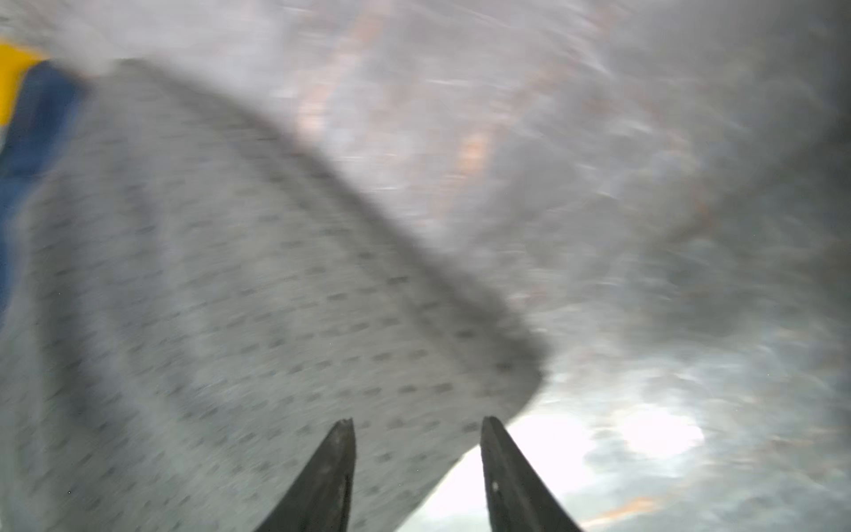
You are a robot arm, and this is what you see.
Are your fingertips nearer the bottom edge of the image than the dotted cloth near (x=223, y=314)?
yes
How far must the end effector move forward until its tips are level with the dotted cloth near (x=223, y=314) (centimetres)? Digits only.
10.4
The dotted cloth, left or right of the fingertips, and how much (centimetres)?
left 13.4
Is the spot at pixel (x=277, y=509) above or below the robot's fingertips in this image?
below
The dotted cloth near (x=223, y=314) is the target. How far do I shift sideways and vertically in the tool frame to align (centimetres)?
left 13.4, then down 3.1
